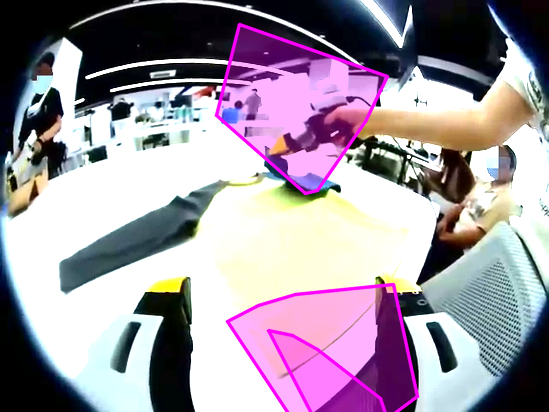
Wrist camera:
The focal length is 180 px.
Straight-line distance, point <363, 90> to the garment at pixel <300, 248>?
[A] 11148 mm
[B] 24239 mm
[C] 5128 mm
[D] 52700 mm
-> C
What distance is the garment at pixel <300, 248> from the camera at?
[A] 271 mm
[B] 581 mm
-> A
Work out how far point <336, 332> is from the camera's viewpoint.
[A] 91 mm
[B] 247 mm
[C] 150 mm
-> C
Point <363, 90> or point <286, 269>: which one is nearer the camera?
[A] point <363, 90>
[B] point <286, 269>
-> B
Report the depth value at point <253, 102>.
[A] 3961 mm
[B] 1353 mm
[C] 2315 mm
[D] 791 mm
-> A
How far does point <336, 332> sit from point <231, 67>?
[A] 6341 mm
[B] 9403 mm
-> A
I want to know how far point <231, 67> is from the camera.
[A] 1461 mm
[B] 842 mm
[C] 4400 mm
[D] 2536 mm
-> C
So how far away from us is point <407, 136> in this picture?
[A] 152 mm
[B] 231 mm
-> B
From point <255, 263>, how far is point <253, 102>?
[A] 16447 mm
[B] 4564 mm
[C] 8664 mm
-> B
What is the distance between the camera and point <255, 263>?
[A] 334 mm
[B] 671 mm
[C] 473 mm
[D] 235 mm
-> D
